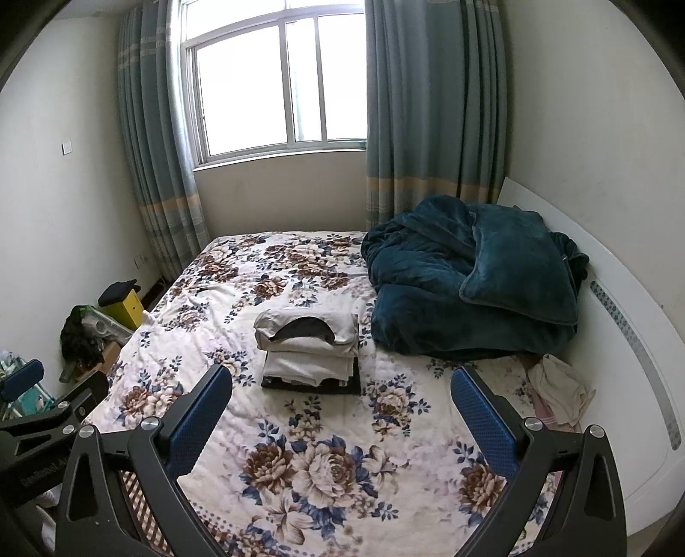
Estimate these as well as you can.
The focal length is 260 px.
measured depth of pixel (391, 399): 81 centimetres
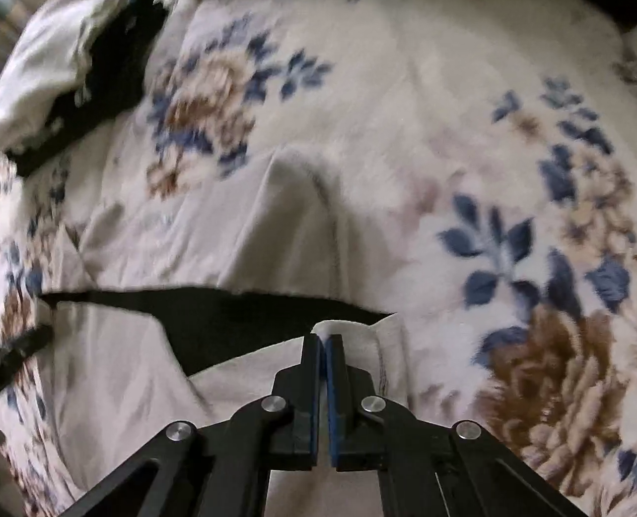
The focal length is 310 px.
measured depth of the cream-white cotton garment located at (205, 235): 23 centimetres
